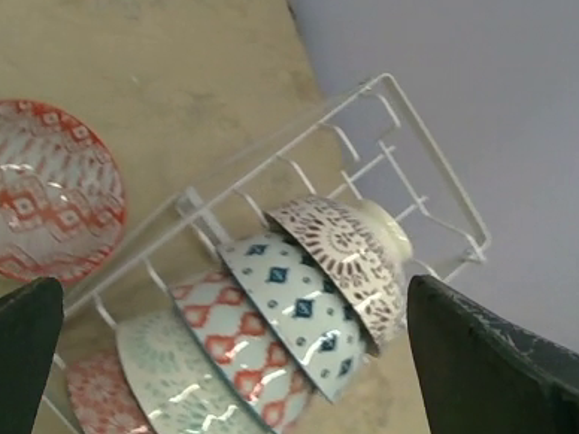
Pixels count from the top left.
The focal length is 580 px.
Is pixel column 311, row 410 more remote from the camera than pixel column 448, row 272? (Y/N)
Y.

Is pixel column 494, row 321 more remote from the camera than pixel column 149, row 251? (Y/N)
N.

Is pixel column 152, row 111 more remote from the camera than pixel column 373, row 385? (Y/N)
N.

